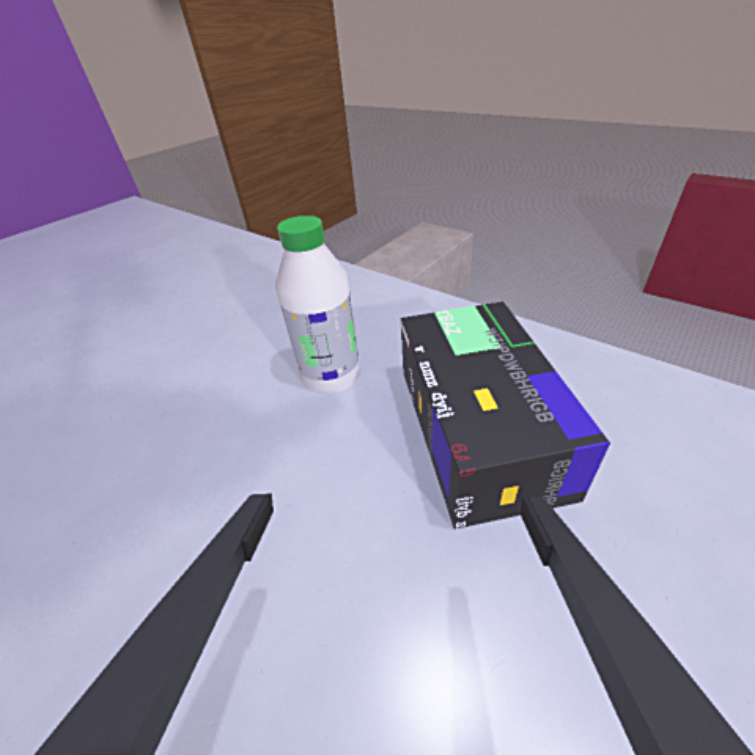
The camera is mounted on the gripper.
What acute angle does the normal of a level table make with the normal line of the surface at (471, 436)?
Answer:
Approx. 0 deg
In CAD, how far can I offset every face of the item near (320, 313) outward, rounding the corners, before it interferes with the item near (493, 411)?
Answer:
Approx. 4cm
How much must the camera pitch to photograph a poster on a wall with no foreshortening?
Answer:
Approx. 42 deg
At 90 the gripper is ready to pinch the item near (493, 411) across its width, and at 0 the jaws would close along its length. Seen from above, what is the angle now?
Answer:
Approx. 78 deg
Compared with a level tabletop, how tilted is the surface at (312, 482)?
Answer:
Approx. 0 deg
